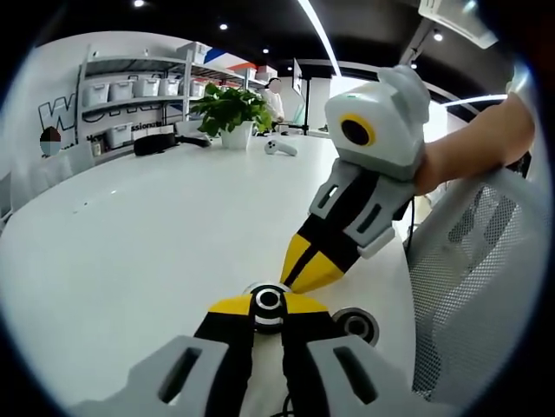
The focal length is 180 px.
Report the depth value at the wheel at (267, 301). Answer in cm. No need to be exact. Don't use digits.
twelve centimetres
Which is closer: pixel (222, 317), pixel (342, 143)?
pixel (222, 317)
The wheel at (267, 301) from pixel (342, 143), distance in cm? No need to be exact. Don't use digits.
thirteen centimetres
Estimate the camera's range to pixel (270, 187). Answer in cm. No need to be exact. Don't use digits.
thirty-eight centimetres
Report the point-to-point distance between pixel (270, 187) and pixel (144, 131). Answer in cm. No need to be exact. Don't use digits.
two hundred thirty-seven centimetres
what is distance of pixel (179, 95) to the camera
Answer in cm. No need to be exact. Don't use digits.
one hundred eighty-eight centimetres
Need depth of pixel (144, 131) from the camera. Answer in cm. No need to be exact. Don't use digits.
one hundred seventy-six centimetres
